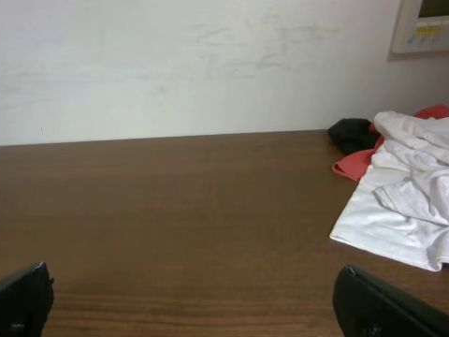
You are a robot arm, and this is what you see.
Distance the end effector must still advance to draw level with the white garment at (416, 218)?
Answer: Approximately 22.1 centimetres.
Which way must you shift to be aligned with the red garment at (350, 167): left or right?
Answer: Right, that's it.
Before grasping the white garment at (416, 218), should you move the gripper right? True or false?
Answer: true
The red garment at (350, 167): how far in front of the fingers, along the direction the hand points?
Answer: Roughly 34.8 centimetres.
